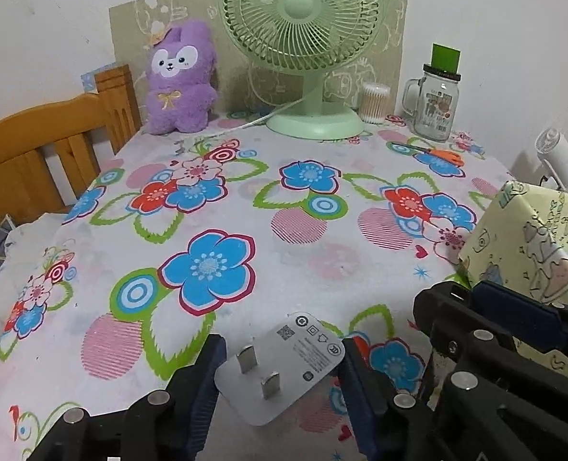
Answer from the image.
Tell me the distance from the camera to the flowered tablecloth at column 229, row 200. Answer in centimetres. 32
What is the distance between the spot at pixel column 43, row 341 and the flowered tablecloth at column 229, row 200, measured point to point? Answer in centimetres. 24
Depth of the cotton-swab tub at column 374, row 102 from the viewer? Answer in centimetres. 50
How much distance separates the camera from the green desk fan at column 305, row 28? Answer in centimetres. 31
How far from the camera would you say the white charger plug at column 301, row 357 is? Answer in centimetres. 10
Taking the spot at pixel column 455, row 273 as the reference, how far behind it is the spot at pixel column 397, row 77 in depth? Answer in centimetres. 31
Camera distance of the purple plush at column 181, row 76? Answer in centimetres. 43
What is the Euclidean distance between the cotton-swab tub at column 374, row 102 and the green desk fan at column 305, row 28? Answer in centimetres. 24
